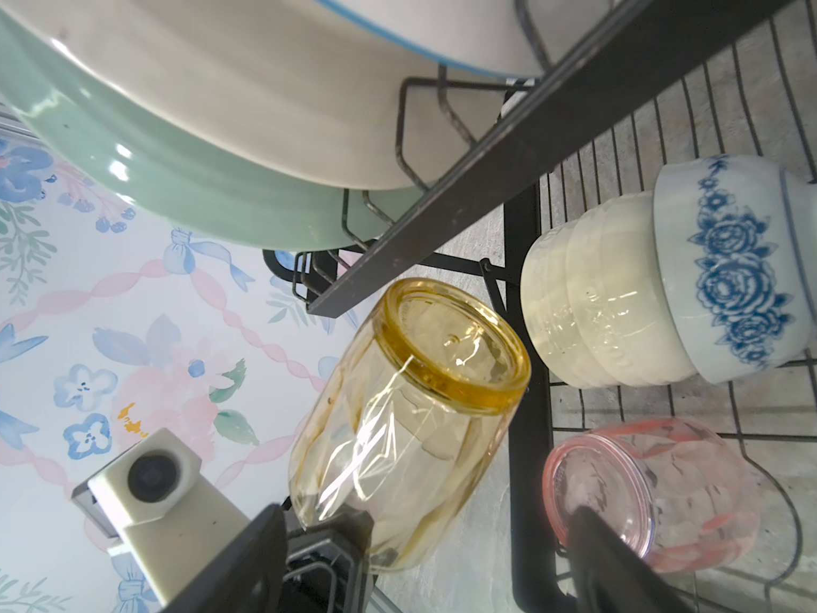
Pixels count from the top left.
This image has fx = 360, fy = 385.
Starting from the middle of the photo, should the arm slide right or left to avoid the pink tumbler at <657, 494>?

Left

Is the gripper's right side, from the camera's view, the side facing the pink tumbler at <657, 494>?

Yes

